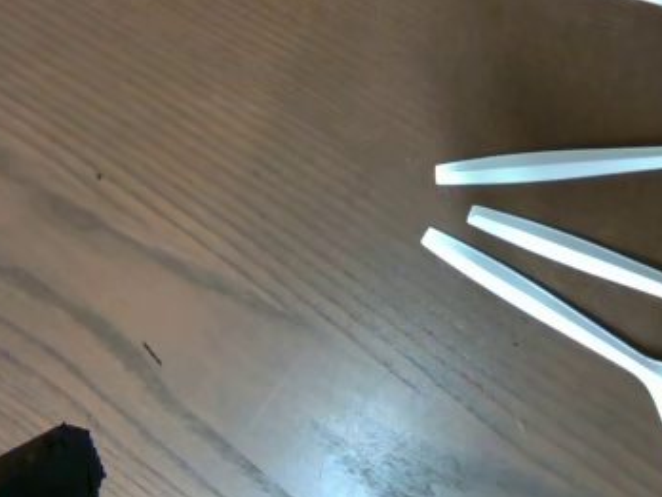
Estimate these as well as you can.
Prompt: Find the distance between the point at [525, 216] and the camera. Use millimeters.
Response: 243 mm

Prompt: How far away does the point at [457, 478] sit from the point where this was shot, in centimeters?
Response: 24.9 cm

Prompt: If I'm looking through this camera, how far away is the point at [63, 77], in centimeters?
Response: 30.5 cm

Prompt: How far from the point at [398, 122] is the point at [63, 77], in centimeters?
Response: 16.6 cm

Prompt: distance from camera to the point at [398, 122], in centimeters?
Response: 25.9 cm

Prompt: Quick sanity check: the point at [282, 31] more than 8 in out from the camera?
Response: Yes

